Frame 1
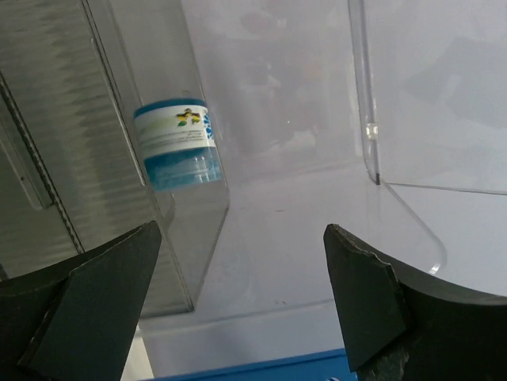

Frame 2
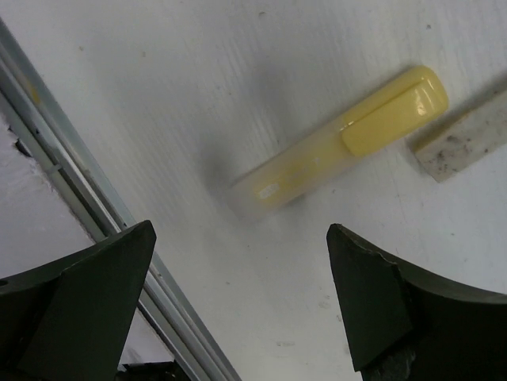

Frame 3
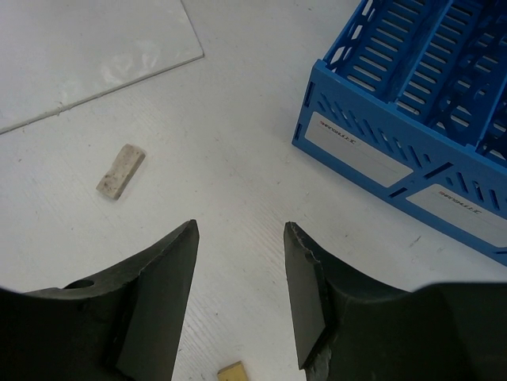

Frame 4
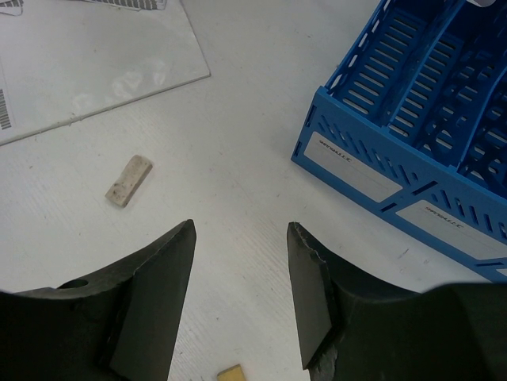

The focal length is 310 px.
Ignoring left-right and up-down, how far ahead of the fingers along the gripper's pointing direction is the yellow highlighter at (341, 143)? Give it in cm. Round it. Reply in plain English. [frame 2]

About 3 centimeters, forward only.

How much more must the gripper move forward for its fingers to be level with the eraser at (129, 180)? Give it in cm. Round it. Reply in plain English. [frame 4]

The eraser at (129, 180): 13 centimeters.

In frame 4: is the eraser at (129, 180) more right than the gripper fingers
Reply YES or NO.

NO

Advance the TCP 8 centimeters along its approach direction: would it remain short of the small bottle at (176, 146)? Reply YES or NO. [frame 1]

YES

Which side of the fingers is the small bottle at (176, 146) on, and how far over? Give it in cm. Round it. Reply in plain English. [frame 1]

5 centimeters left, roughly.

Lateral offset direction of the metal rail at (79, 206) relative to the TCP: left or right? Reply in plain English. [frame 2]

The metal rail at (79, 206)? left.

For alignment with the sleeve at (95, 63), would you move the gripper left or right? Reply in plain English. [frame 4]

Pretty sure it's left.

